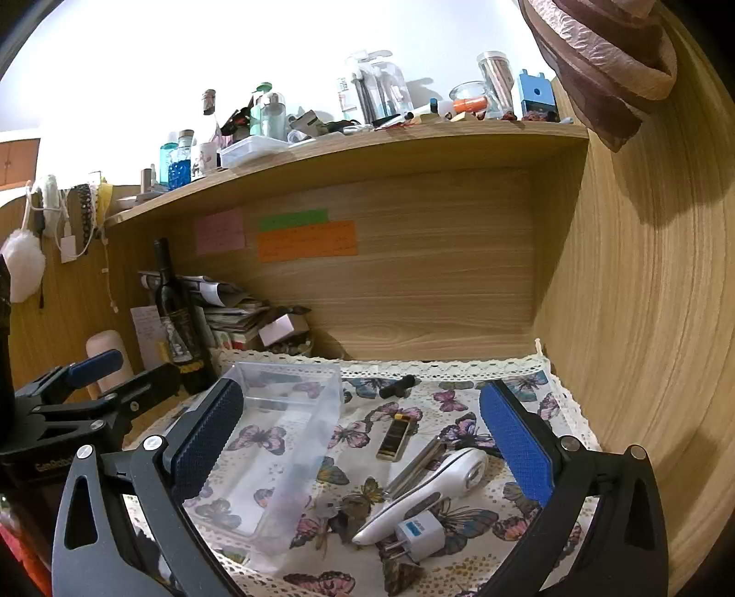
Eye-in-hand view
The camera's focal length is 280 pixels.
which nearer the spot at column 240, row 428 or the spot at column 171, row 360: the spot at column 240, row 428
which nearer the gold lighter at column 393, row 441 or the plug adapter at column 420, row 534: the plug adapter
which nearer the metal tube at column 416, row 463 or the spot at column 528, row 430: the spot at column 528, row 430
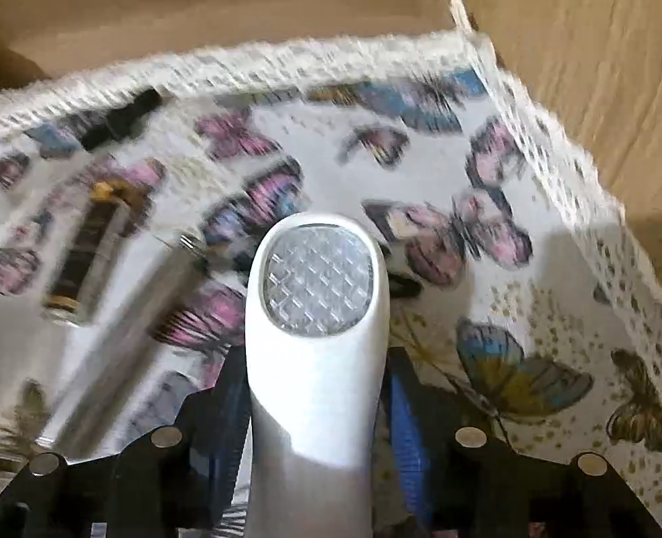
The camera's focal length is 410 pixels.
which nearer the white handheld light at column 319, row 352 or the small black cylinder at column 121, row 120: the white handheld light
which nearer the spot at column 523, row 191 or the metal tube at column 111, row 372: the metal tube at column 111, row 372
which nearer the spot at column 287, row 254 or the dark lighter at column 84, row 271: the spot at column 287, row 254
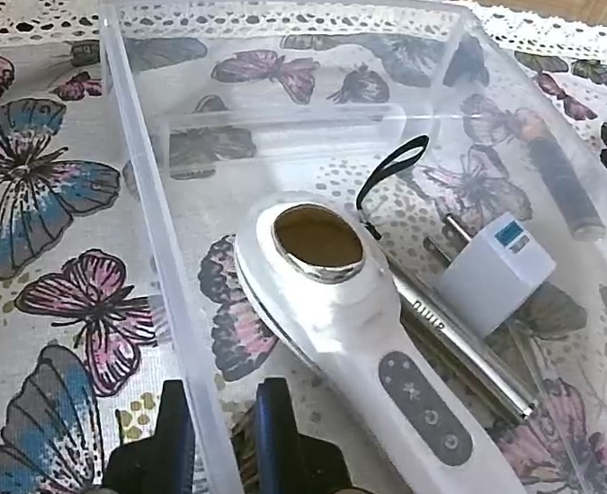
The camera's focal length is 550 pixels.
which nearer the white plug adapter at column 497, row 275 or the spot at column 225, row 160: the white plug adapter at column 497, row 275
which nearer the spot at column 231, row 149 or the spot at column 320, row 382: the spot at column 320, row 382
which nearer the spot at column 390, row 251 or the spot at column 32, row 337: the spot at column 32, row 337
